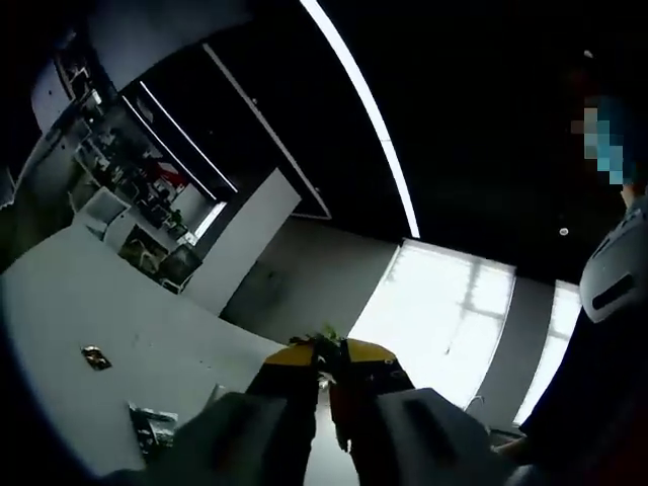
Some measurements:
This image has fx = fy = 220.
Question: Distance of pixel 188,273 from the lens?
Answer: 6.0 ft

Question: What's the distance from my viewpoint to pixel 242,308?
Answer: 11.6 ft

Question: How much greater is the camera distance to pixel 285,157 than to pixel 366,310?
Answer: 1.7 ft

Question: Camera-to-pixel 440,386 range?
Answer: 5.5 ft

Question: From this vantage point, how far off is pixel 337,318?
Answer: 9.0 ft

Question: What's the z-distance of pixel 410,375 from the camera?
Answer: 6.3 ft

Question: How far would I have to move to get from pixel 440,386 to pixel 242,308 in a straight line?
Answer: 11.0 ft

